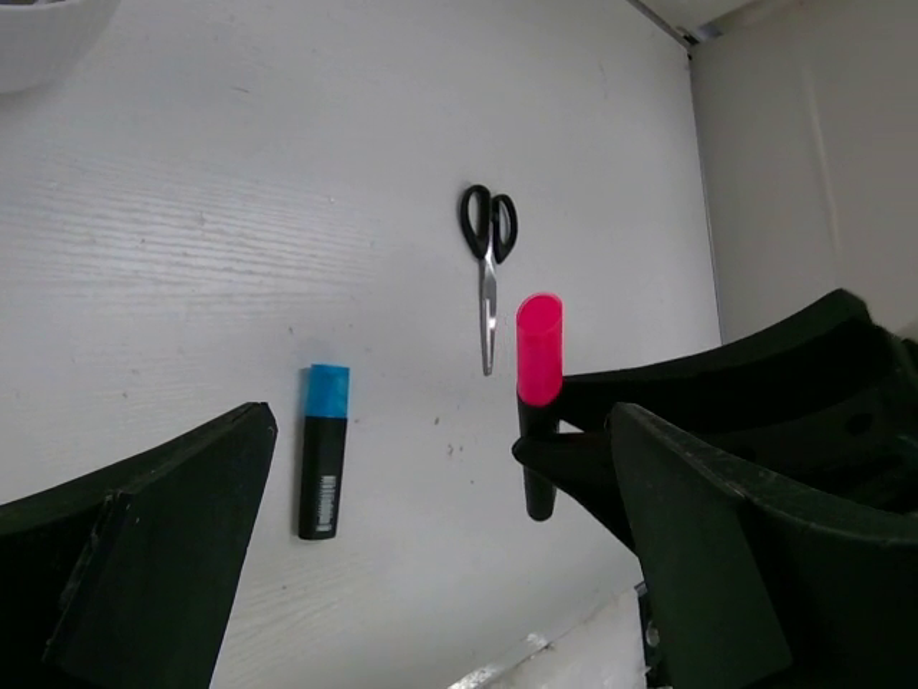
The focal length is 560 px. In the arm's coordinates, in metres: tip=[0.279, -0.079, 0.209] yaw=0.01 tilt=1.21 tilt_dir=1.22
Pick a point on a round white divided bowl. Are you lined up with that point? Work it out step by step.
Round white divided bowl: at (46, 36)
Going straight down, the gripper lands at: (186, 432)
Gap right in the picture ≈ -0.085 m
Gap up in the picture ≈ 0.142 m
Picture right, in the arm's axes = (cos(yaw), sin(yaw)) = (cos(0.01), sin(0.01)) = (1.000, 0.010)
Picture up, in the arm's axes = (-sin(yaw), cos(yaw)) = (-0.010, 1.000)
Move = gap right × picture right + gap up × picture up = -0.085 × (1.000, 0.010) + 0.142 × (-0.010, 1.000) = (-0.086, 0.141) m
New position = tip + move = (0.279, -0.079) + (-0.086, 0.141) = (0.193, 0.062) m
Distance to move = √((-0.086)² + 0.141²) = 0.165 m
Lined up (within 0.02 m)? 0.165 ≥ 0.02, so no
